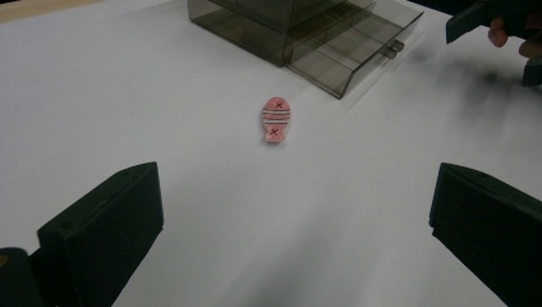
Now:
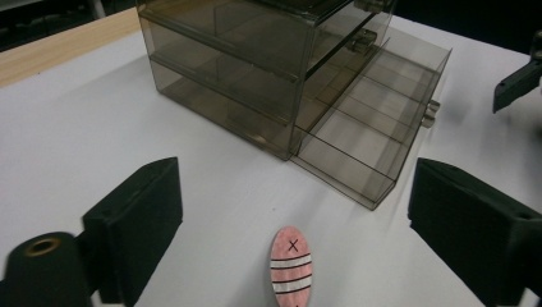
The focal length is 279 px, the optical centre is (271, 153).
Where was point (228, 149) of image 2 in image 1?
[239, 57]
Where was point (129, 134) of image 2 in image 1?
[170, 42]
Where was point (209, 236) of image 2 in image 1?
[222, 97]
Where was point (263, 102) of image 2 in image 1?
[267, 15]
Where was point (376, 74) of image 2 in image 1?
[362, 28]
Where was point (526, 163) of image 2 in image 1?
[467, 90]
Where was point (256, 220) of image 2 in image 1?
[255, 94]
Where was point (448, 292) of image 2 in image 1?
[384, 143]
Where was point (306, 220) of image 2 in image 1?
[290, 98]
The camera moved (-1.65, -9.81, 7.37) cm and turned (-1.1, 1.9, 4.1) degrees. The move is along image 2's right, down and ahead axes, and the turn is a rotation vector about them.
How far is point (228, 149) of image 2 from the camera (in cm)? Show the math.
Same point in image 1: (239, 57)
Lens distortion: small
With the camera's turn undone = (239, 57) rotated by (1.1, -1.9, -4.1) degrees = (222, 53)
Parallax in y = 53 − 149 = -96 px
Pixels from centre = 53 − 153 = -100 px
Depth = (focal length × move down − pixels from centre × move ahead) / parallax = (279 × (-9.81) − (-100) × 7.37) / (-96) = (-2736.99 − (-737)) / (-96) = -1999.99 / (-96) = 20.8 cm
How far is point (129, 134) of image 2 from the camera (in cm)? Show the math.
Same point in image 1: (170, 42)
Lens distortion: small
With the camera's turn undone = (170, 42) rotated by (1.1, -1.9, -4.1) degrees = (151, 42)
Parallax in y = 42 − 134 = -92 px
Pixels from centre = 42 − 153 = -111 px
Depth = (focal length × move down − pixels from centre × move ahead) / parallax = (279 × (-9.81) − (-111) × 7.37) / (-92) = (-2736.99 − (-818.07)) / (-92) = -1918.92 / (-92) = 20.9 cm
